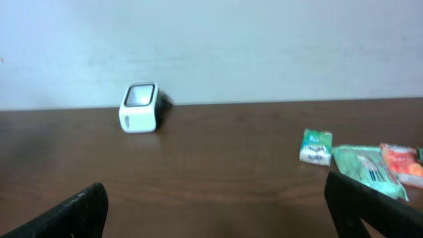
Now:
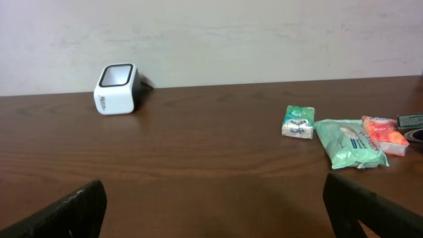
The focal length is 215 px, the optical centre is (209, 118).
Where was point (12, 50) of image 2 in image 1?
[45, 68]
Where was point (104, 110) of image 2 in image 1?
[128, 129]
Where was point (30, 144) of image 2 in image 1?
[62, 160]
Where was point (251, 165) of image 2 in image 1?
[270, 191]
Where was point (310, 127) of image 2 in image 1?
[328, 155]
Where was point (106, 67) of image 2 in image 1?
[130, 87]
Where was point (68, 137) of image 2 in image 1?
[96, 154]
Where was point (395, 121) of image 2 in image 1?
[415, 152]
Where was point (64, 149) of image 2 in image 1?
[93, 167]
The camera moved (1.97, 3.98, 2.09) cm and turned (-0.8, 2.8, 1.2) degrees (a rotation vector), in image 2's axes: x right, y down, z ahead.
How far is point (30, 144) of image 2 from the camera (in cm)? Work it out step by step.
Same point in image 1: (62, 160)
Lens distortion: small
With the camera's turn undone = (62, 160) rotated by (0.8, -2.8, -1.2) degrees = (47, 162)
Shift in y = 162 - 144 = 18 px
Pixels from centre = 162 - 118 = 44 px
Depth = (focal length × move down - pixels from centre × move ahead) / shift = (215 × 3.98 - 44 × 2.09) / 18 = (855.7 - 91.96) / 18 = 763.74 / 18 = 42.4 cm
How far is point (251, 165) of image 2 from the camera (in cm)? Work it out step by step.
Same point in image 1: (270, 191)
Lens distortion: small
With the camera's turn undone = (270, 191) rotated by (0.8, -2.8, -1.2) degrees = (260, 186)
Shift in y = 186 - 165 = 21 px
Pixels from centre = 186 - 118 = 68 px
Depth = (focal length × move down - pixels from centre × move ahead) / shift = (215 × 3.98 - 68 × 2.09) / 21 = (855.7 - 142.12) / 21 = 713.58 / 21 = 34.0 cm
